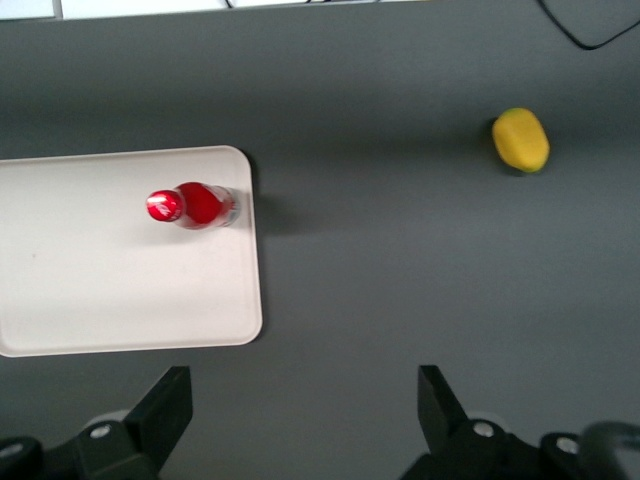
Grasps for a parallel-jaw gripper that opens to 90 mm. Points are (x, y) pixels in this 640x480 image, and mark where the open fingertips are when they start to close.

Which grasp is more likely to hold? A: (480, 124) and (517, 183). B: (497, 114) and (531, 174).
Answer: B

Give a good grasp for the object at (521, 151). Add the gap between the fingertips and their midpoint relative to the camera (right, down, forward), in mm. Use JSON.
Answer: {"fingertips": [[499, 112], [531, 174]], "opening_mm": 90, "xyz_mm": [246, -124, 493]}

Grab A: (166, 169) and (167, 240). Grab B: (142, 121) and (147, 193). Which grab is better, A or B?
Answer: A

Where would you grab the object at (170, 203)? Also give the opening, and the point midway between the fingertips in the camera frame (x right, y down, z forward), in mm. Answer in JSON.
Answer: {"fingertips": [[174, 179], [174, 231]], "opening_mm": 49, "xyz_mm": [-142, -33, 364]}

